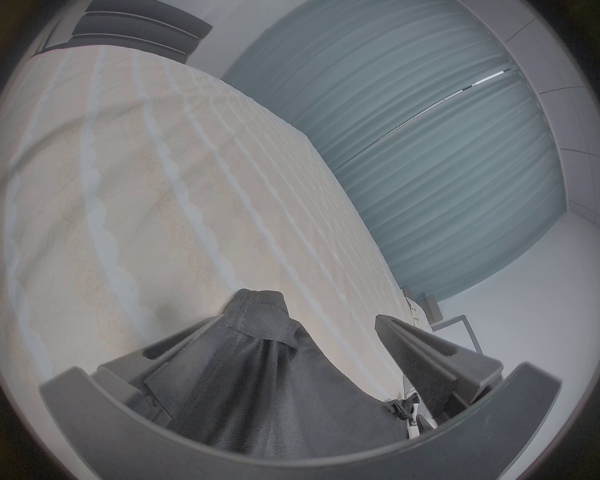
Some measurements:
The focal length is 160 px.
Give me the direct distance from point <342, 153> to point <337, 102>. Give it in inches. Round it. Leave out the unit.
17
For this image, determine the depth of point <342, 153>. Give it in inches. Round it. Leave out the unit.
46
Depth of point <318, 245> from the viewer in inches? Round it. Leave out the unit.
12
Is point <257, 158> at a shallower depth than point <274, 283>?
no
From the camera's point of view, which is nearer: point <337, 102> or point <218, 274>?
point <218, 274>
